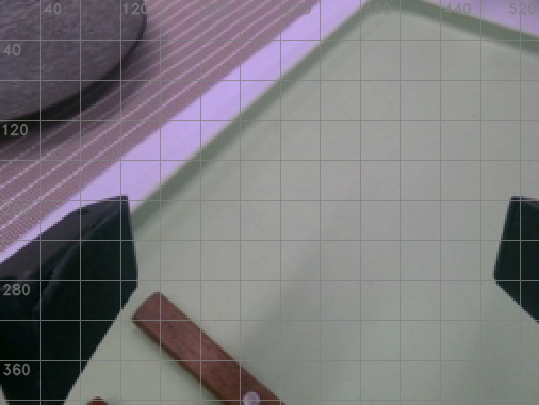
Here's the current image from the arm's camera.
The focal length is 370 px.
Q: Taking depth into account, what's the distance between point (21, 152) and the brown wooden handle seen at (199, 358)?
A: 17.3 centimetres
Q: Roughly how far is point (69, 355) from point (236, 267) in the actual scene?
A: 11.5 centimetres
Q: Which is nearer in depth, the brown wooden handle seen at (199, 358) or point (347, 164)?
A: the brown wooden handle seen at (199, 358)
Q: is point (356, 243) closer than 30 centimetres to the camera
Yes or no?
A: yes
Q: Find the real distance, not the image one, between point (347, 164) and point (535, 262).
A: 14.2 centimetres
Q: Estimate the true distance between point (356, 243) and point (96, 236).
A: 13.9 centimetres
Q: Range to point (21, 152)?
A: 22.5 centimetres
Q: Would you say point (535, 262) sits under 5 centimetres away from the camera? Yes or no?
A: no
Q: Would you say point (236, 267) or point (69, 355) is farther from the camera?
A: point (236, 267)
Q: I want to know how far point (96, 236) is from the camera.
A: 7.4 centimetres
